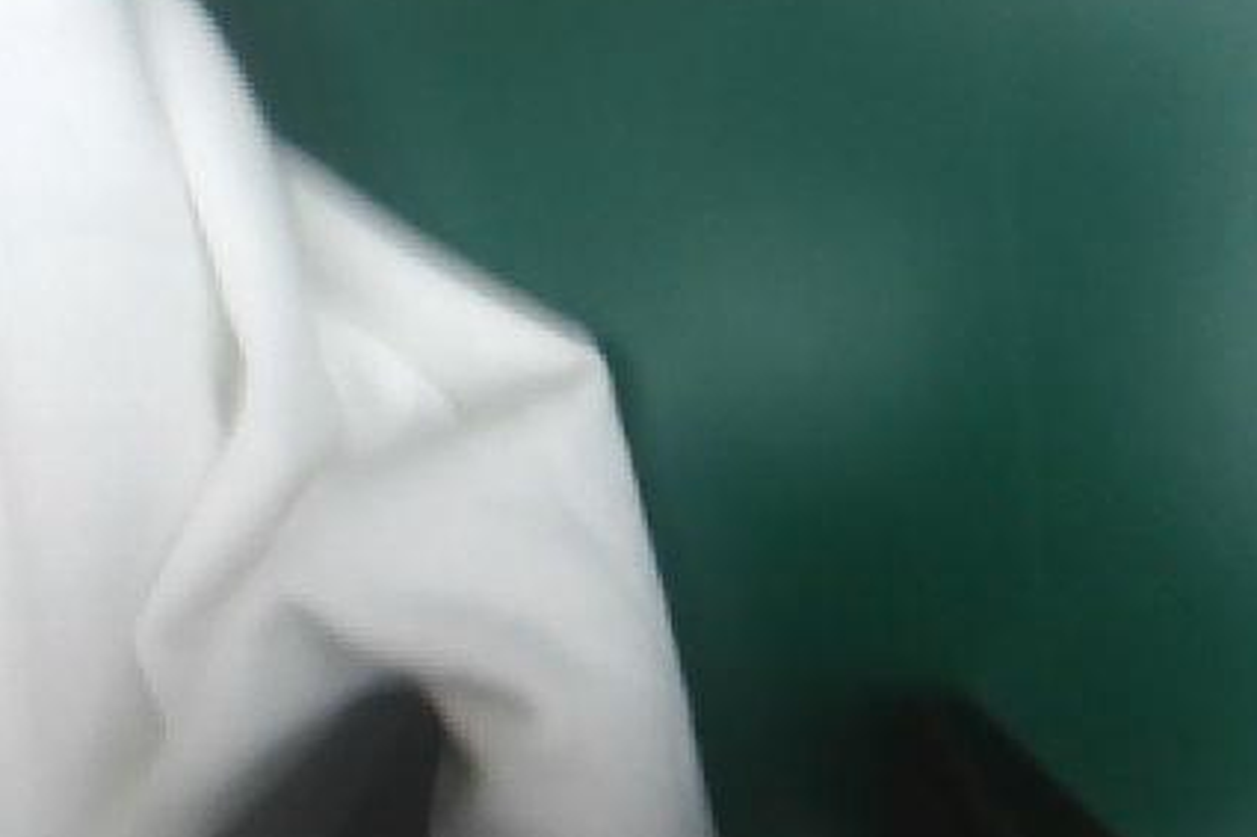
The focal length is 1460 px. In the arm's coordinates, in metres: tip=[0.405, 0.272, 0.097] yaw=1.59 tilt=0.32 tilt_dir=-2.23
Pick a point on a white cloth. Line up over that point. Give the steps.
White cloth: at (119, 451)
Going straight down, the gripper lands at: (670, 793)
Offset right in the picture ≈ -0.042 m
Offset up in the picture ≈ 0.028 m
Picture right, in the arm's axes = (cos(yaw), sin(yaw)) = (cos(1.59), sin(1.59)) = (-0.019, 1.000)
Picture up, in the arm's axes = (-sin(yaw), cos(yaw)) = (-1.000, -0.019)
Move = offset right × picture right + offset up × picture up = -0.042 × (-0.019, 1.000) + 0.028 × (-1.000, -0.019) = (-0.027, -0.043) m
New position = tip + move = (0.405, 0.272) + (-0.027, -0.043) = (0.378, 0.229) m
Length of the move = √((-0.027)² + (-0.043)²) = 0.051 m
Lined up to begin with (within 0.02 m)? 0.051 ≥ 0.02, so no
